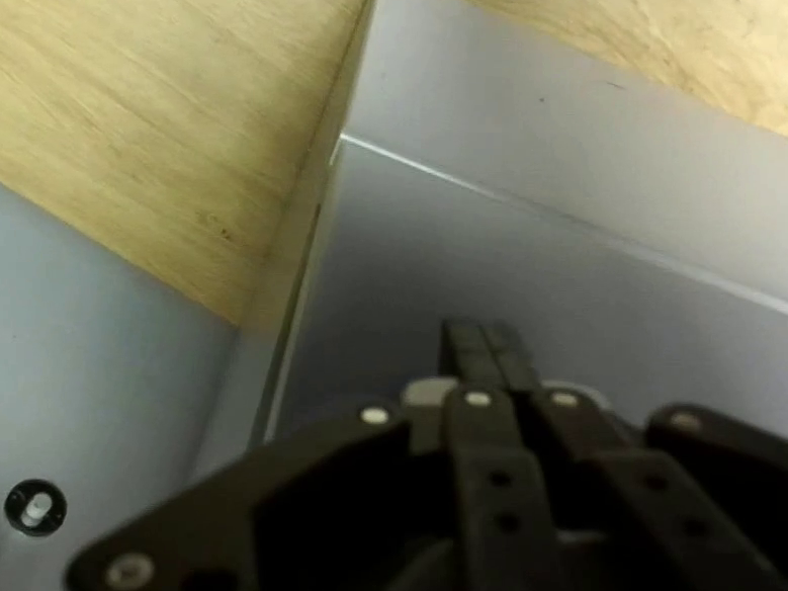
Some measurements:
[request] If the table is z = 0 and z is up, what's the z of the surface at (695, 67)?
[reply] 0mm.
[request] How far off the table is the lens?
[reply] 600mm.
